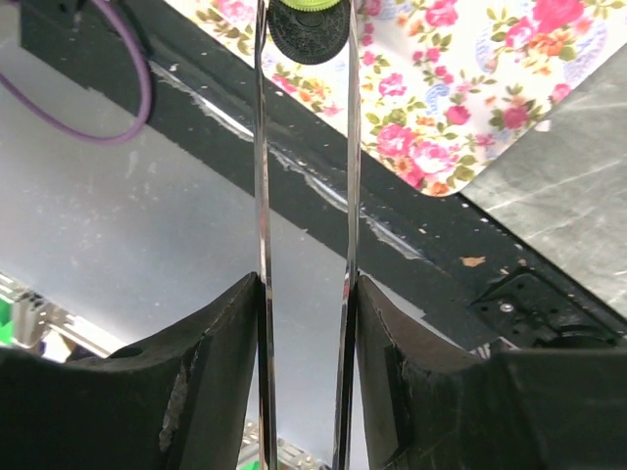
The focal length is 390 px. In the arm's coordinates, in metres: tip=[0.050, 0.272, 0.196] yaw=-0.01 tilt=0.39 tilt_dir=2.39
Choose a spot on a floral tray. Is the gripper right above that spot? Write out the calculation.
Floral tray: pixel (462, 73)
Spot straight below the gripper: (385, 126)
Offset right in the image ~ 0.049 m
Offset up in the image ~ 0.040 m
Image right, in the arm's axes = (cos(yaw), sin(yaw)) = (cos(-0.01), sin(-0.01)) = (1.000, -0.010)
Image up, in the arm's axes = (-sin(yaw), cos(yaw)) = (0.010, 1.000)
Move = offset right * image right + offset up * image up = 0.049 * (1.000, -0.010) + 0.040 * (0.010, 1.000) = (0.049, 0.040) m
New position = tip + move = (0.050, 0.272) + (0.049, 0.040) = (0.099, 0.312) m
Length of the move = sqrt(0.049**2 + 0.040**2) = 0.063 m
Lined up (within 0.02 m)? 0.063 >= 0.02, so no
